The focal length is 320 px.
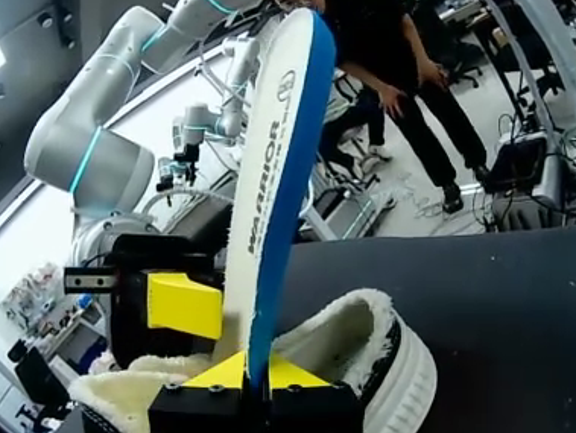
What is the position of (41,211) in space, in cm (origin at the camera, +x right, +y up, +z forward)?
(-351.3, 13.6, 363.2)

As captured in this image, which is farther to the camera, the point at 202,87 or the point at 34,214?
the point at 202,87

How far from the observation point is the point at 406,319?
18.8cm

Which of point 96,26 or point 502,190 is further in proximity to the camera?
point 96,26

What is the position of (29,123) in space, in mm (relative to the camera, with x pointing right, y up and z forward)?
(-3523, 1390, 3259)

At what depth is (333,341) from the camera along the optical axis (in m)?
0.163

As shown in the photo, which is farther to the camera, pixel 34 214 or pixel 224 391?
pixel 34 214

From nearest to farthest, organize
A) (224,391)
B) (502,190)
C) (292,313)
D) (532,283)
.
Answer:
(224,391) < (532,283) < (292,313) < (502,190)

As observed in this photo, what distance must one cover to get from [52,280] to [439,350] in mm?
4927

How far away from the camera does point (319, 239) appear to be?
1739 millimetres

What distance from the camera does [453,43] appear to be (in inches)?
108.99

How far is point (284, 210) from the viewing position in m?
0.092

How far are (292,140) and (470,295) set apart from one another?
14.7cm

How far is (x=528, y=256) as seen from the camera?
0.152 m

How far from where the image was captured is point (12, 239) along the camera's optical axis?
10.971 feet

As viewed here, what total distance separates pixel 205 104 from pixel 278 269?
4.495 ft

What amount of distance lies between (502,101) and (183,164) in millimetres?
2396

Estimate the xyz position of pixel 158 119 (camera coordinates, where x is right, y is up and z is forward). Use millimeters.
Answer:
(-1961, 1542, 4534)

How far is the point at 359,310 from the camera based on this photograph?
162mm

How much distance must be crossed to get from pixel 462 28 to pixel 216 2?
141.58 inches

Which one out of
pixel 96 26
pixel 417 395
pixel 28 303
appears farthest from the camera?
pixel 28 303

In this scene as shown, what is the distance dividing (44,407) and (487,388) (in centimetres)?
356.8

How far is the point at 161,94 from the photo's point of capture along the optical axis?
460.5 centimetres
